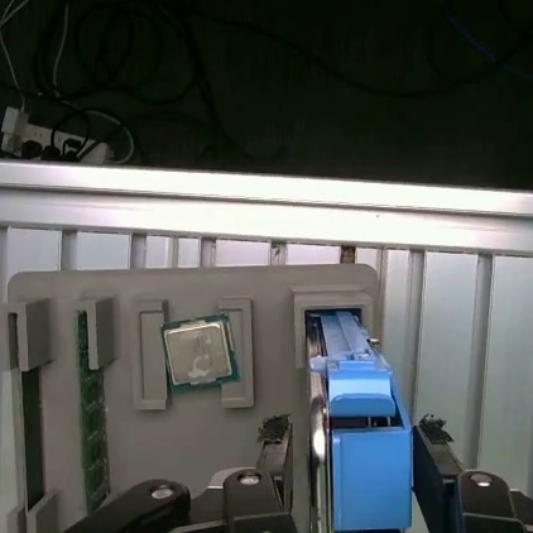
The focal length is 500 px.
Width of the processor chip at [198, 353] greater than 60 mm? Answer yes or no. no
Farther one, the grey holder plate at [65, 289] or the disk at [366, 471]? grey holder plate
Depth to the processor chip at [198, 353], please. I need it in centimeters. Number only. 26.6
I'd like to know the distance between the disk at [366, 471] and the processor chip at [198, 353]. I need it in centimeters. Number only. 15.6
